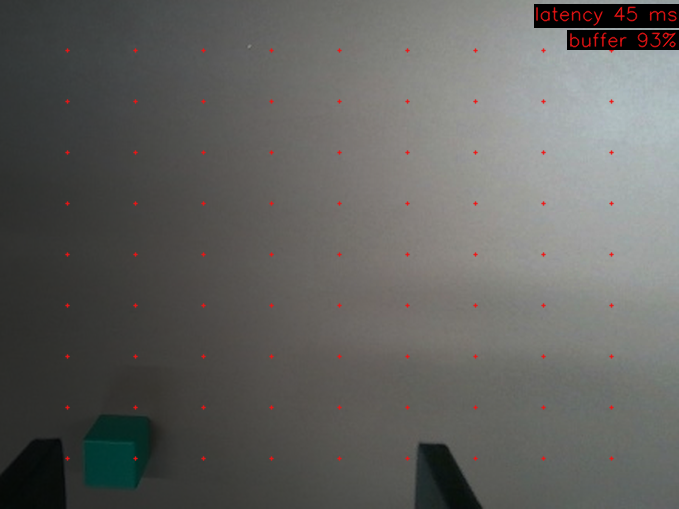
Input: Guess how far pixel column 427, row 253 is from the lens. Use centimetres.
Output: 56.8
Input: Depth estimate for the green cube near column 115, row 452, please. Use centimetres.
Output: 53.6
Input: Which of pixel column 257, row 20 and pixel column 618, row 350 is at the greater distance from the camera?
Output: pixel column 618, row 350
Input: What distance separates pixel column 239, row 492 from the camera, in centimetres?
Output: 60.8
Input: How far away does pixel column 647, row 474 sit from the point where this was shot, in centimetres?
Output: 63.4
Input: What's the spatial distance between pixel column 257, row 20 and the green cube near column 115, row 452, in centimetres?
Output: 40.9
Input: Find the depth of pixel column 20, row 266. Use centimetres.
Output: 54.1
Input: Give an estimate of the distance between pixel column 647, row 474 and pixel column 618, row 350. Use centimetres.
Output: 13.9
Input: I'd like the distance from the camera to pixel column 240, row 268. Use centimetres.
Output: 55.7
